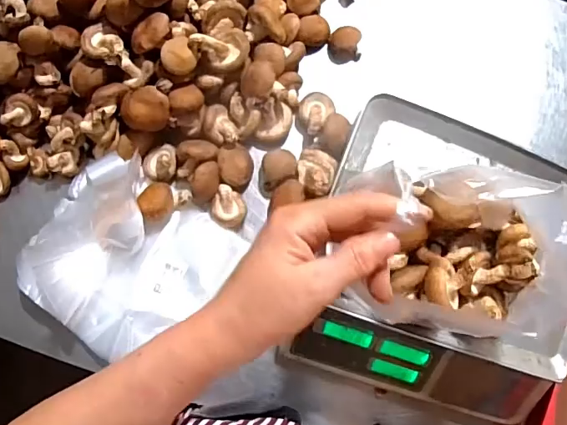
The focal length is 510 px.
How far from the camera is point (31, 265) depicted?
0.595 meters

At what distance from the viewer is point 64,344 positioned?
2.012 feet

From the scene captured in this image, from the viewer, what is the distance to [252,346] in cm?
29.4

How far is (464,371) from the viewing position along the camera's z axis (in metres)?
0.552

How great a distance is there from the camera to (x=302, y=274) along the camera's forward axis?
0.291m

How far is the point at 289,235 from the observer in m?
0.299

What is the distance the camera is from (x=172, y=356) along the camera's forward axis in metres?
0.303

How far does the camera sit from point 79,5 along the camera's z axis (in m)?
0.593
